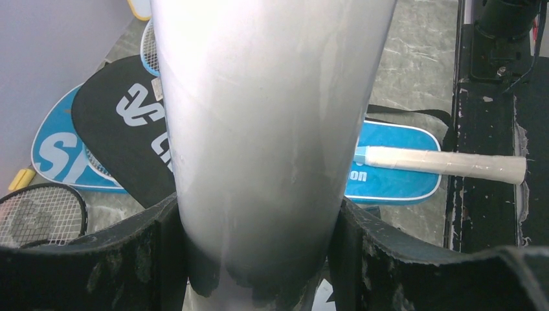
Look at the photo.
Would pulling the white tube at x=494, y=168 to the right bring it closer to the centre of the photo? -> no
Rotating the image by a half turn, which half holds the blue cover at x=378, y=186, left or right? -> left
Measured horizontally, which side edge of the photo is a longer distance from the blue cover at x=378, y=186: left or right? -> left
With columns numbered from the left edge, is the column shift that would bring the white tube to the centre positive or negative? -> negative
